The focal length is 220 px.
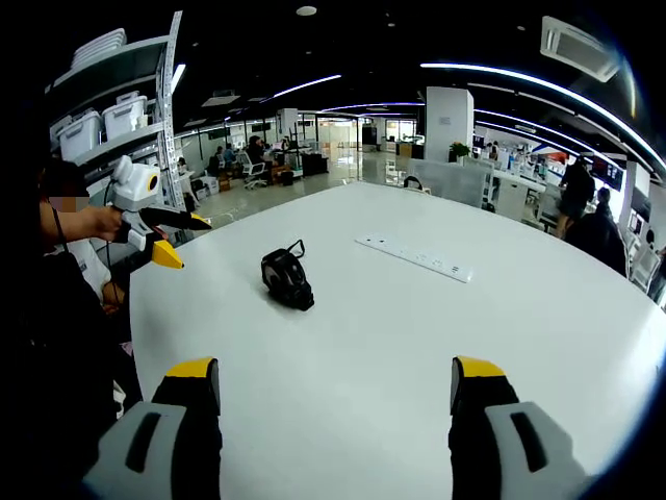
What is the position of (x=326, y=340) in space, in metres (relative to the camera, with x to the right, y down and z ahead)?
(-0.015, 0.121, 0.306)

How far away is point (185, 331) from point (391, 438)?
36.0 cm

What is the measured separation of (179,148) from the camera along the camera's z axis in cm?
428.3

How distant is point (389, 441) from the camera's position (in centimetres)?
17.2

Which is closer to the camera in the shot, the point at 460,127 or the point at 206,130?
the point at 460,127

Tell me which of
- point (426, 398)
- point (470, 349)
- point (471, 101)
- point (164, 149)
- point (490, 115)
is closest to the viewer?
point (426, 398)

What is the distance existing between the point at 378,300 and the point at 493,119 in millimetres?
7007

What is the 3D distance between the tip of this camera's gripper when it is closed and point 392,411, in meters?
0.155

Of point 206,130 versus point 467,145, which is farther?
point 206,130

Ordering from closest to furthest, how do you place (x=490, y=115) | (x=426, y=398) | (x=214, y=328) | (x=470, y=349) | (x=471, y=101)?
(x=426, y=398)
(x=470, y=349)
(x=214, y=328)
(x=471, y=101)
(x=490, y=115)

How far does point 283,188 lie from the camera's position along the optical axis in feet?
13.382

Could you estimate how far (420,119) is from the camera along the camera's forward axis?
4.728 m

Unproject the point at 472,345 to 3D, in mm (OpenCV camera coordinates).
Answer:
(208, 135, 270)

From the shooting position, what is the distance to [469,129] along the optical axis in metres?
3.896

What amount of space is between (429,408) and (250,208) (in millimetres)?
3411

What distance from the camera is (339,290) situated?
1.325ft

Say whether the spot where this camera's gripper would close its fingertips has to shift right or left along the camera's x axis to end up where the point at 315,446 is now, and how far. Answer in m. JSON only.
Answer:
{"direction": "left", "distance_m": 0.027}

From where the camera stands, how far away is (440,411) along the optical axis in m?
0.193

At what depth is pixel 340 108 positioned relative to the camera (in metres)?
5.107

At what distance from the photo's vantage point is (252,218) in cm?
76.2

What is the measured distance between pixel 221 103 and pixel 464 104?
19.389ft

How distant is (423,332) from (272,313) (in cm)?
24.8

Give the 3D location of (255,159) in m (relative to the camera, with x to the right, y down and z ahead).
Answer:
(-1.825, -2.179, 4.361)

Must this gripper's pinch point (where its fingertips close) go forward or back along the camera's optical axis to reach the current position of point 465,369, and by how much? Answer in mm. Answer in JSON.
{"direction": "back", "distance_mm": 41}

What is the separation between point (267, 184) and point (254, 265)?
440.3 cm

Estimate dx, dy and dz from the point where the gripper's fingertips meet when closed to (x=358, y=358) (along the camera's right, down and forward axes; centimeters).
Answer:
(2.5, 7.7, 15.1)

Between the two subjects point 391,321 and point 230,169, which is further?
point 230,169
